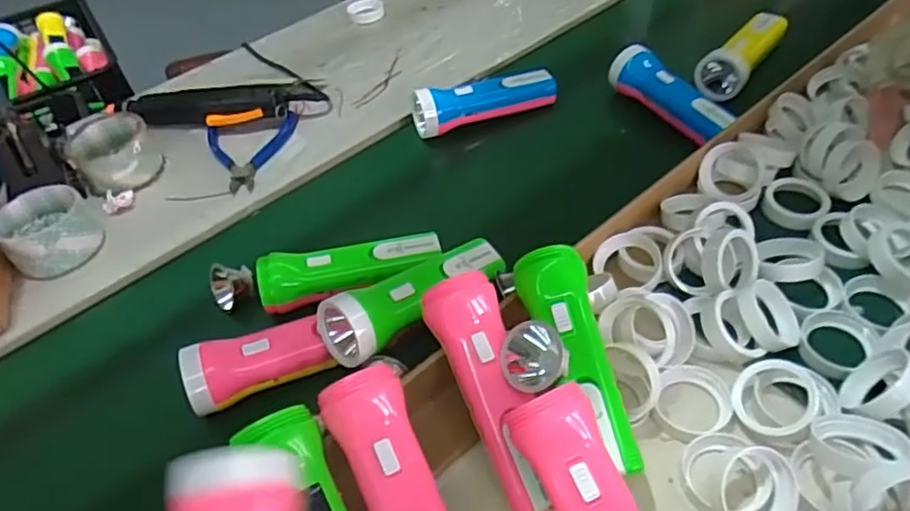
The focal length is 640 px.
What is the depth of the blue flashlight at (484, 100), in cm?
72.4
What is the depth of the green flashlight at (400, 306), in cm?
50.9
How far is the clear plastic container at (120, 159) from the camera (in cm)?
71.7
